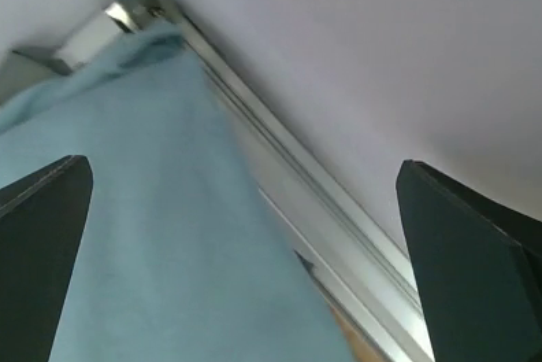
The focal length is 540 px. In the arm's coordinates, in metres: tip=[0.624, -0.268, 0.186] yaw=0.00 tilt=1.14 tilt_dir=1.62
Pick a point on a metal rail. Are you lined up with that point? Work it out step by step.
Metal rail: at (289, 187)
Going straight down, the gripper lands at: (275, 212)
Error right in the picture: about 0.007 m
Error up in the picture: about 0.015 m
Picture right, in the arm's axes = (cos(yaw), sin(yaw)) = (cos(0.00), sin(0.00)) = (1.000, 0.000)
Picture up, in the arm's axes = (-sin(yaw), cos(yaw)) = (0.000, 1.000)
Move = error right * picture right + error up * picture up = 0.007 * (1.000, 0.000) + 0.015 * (0.000, 1.000) = (0.007, 0.015) m
Goal = tip + move = (0.624, -0.268) + (0.007, 0.015) = (0.631, -0.253) m
Distance to move = sqrt(0.007^2 + 0.015^2) = 0.017 m
Lined up (within 0.02 m)? 0.017 < 0.02, so yes
